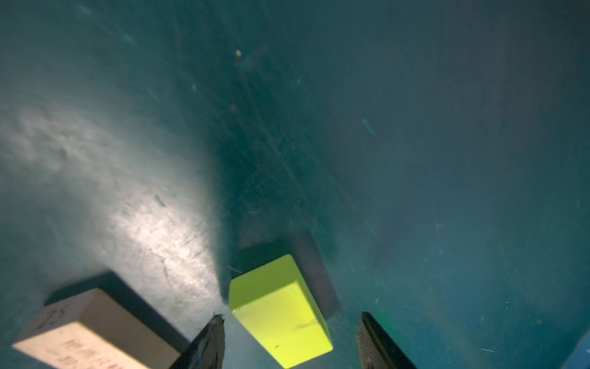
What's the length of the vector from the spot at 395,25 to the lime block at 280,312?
0.100 meters.
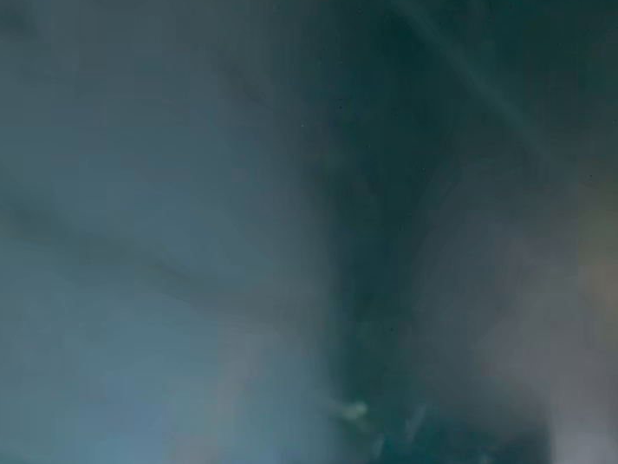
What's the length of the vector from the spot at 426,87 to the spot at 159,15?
0.015 meters.
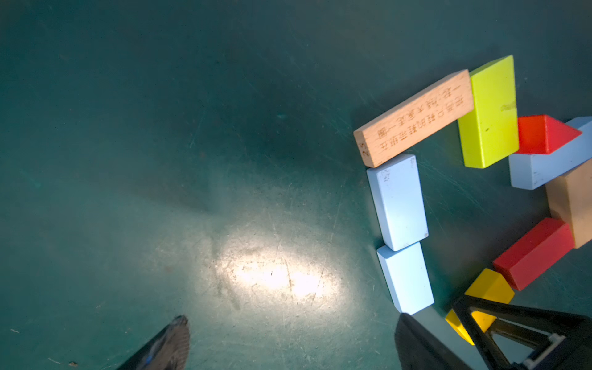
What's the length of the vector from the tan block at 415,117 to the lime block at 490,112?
0.053 meters.
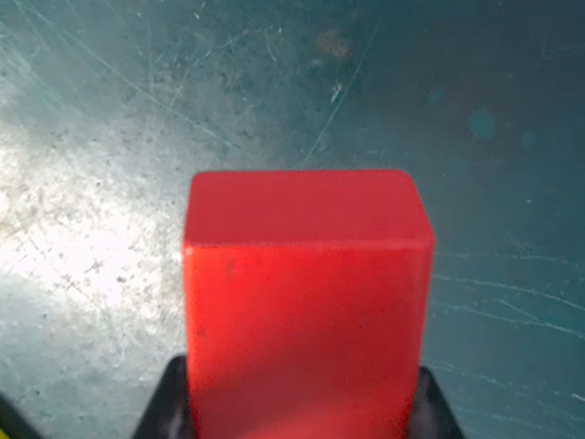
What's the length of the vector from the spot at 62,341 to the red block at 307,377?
0.123 meters.
